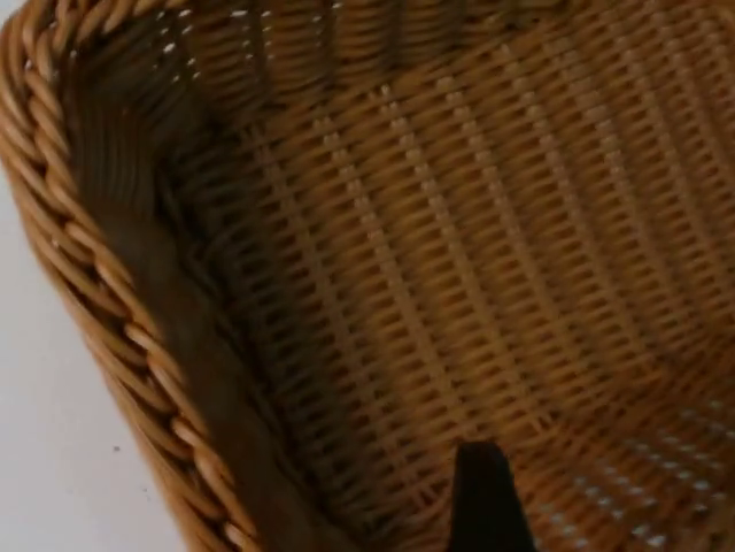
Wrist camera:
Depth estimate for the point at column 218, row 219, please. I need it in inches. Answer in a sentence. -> I'd estimate 8.4 in.
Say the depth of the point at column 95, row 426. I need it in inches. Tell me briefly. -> Close to 7.9 in.
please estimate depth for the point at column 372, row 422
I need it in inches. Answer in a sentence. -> The depth is 8.7 in.
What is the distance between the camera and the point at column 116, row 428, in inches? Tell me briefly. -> 8.0 in, roughly.
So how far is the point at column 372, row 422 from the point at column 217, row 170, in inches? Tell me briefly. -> About 3.6 in apart.
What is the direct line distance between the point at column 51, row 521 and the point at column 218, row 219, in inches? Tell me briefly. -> Estimated: 3.8 in.
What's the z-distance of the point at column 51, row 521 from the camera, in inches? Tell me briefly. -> Around 7.7 in.
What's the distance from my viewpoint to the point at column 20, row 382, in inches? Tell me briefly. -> 7.8 in from the camera.
